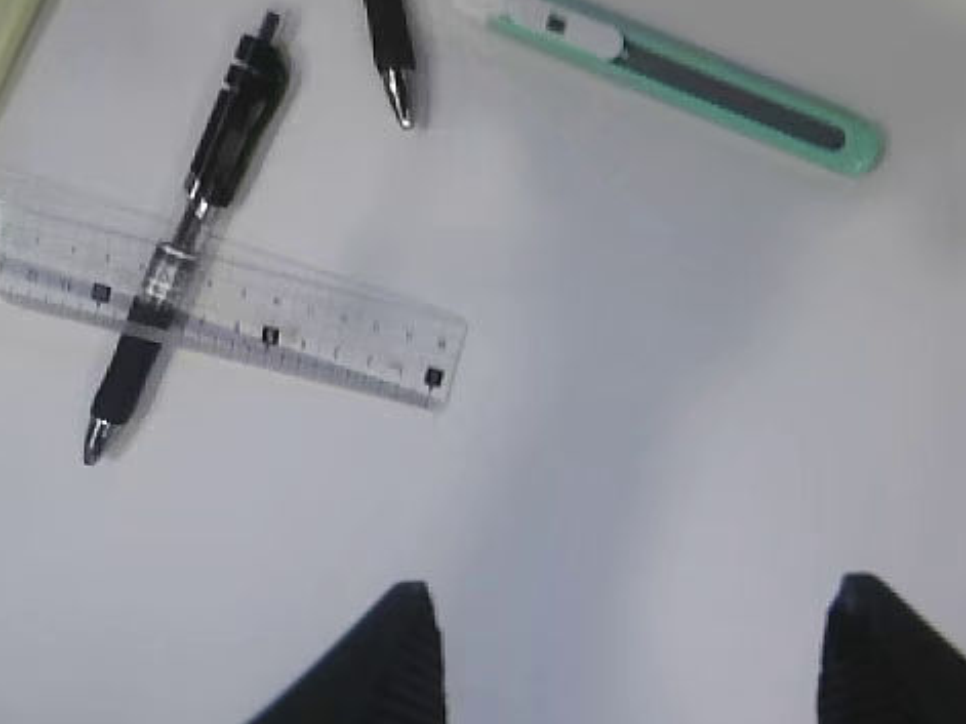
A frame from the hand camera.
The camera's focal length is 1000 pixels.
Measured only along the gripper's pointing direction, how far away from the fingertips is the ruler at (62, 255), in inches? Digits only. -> 8.2
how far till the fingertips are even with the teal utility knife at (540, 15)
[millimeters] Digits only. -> 208
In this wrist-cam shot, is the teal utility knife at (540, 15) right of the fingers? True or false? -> False.
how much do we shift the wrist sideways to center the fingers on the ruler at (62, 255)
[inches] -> 6.7 left
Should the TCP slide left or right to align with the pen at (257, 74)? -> left
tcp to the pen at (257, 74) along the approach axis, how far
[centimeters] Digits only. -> 21.0
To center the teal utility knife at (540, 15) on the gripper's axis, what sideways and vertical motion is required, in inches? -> 0.8 left, 2.1 up
